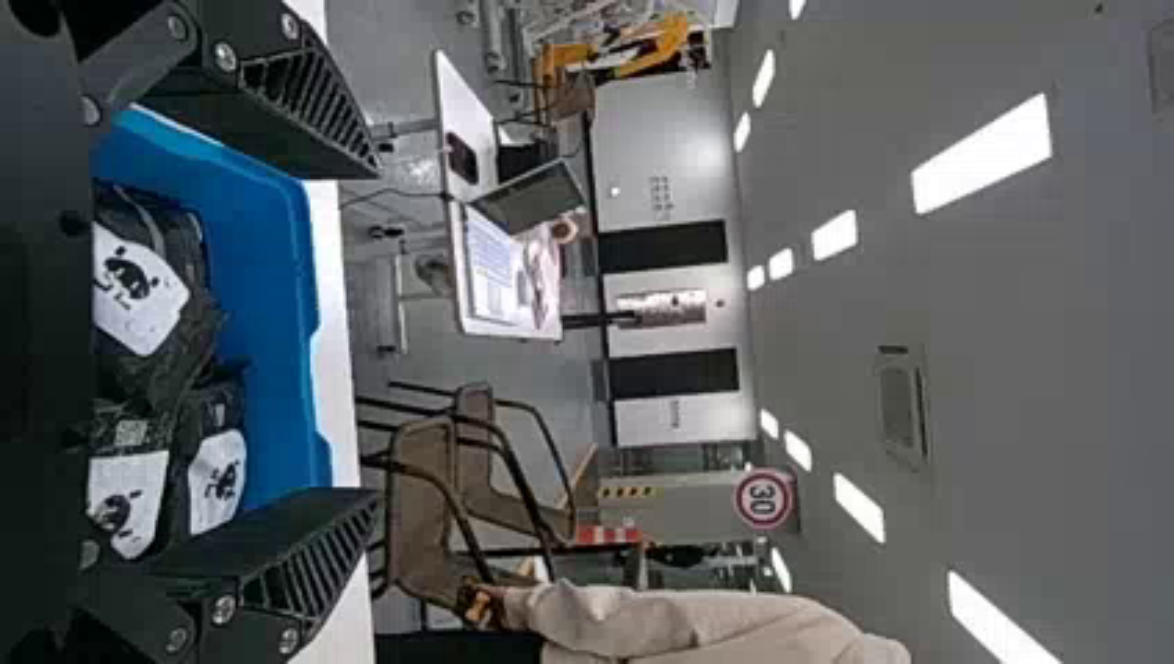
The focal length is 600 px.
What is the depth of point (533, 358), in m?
5.285
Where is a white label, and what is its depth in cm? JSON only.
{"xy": [217, 466], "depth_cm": 42.7}
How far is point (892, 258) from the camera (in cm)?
410.9
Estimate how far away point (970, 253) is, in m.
3.114
